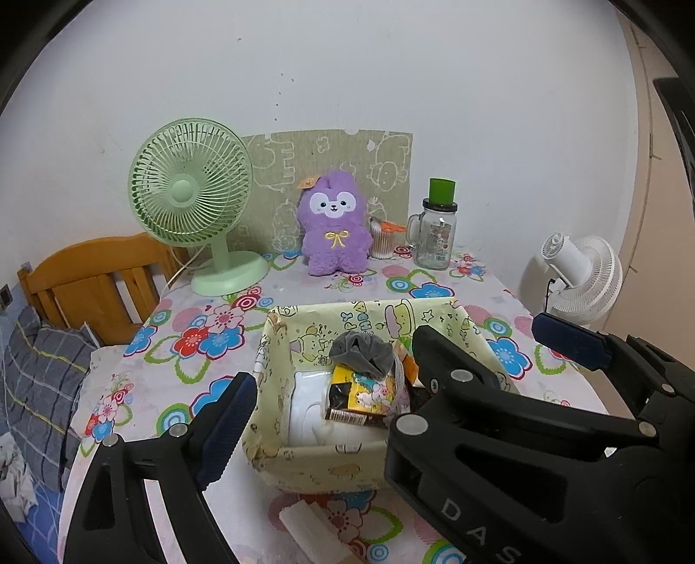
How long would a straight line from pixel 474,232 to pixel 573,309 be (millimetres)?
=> 368
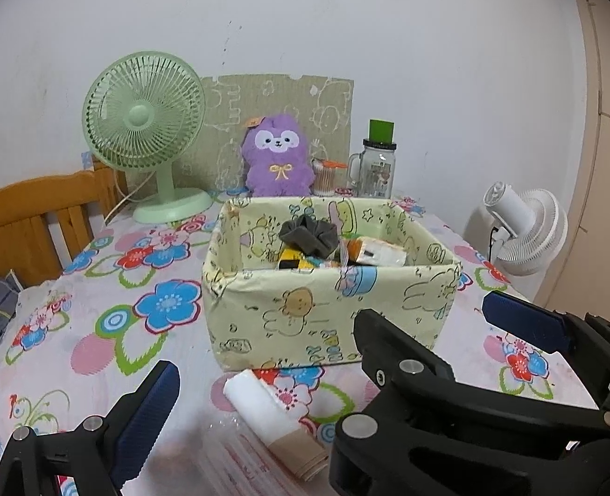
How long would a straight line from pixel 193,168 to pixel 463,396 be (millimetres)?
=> 696
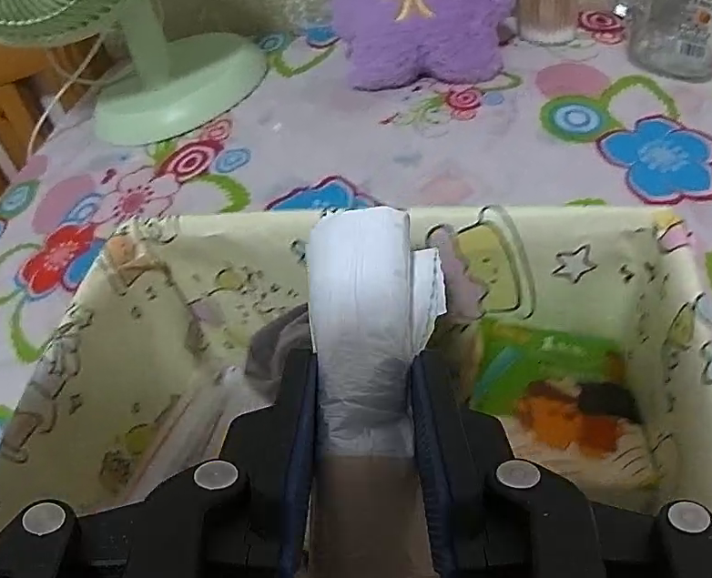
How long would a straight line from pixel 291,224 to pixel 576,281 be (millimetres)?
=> 94
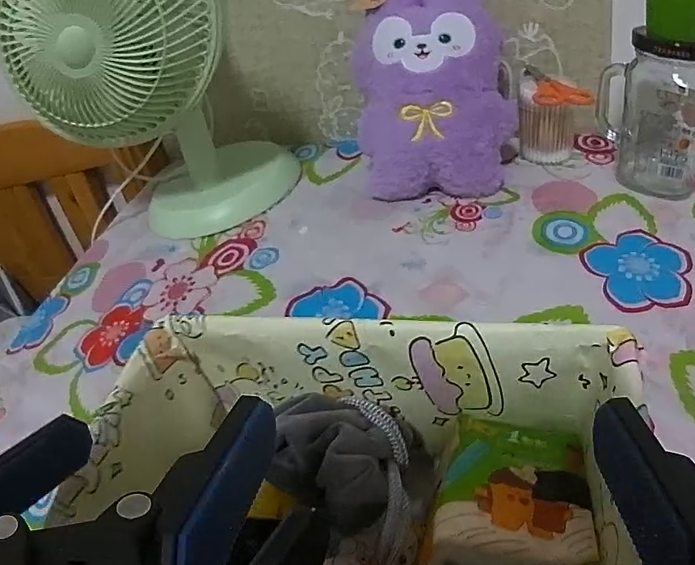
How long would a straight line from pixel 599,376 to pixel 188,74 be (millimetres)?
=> 351
